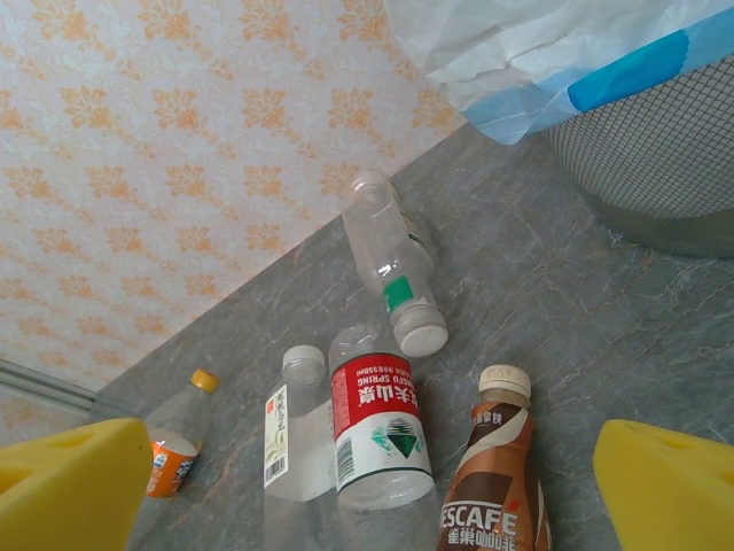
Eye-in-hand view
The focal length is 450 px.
(1) Taking depth into account, what's the distance between the red-labelled bottle seen at x=379, y=431 and point x=627, y=394? Report lengths in centimetres.
Solution: 15.3cm
(2) Check which of point x=107, y=502 and point x=281, y=45 is farther from the camera.
Solution: Point x=281, y=45
(3) what's the real distance point x=463, y=225 to point x=198, y=338
Report lengths in centimetres.
Solution: 45.5cm
(4) i need the depth for the red-labelled bottle seen at x=379, y=431
Report lengths in centimetres.
Solution: 29.6cm
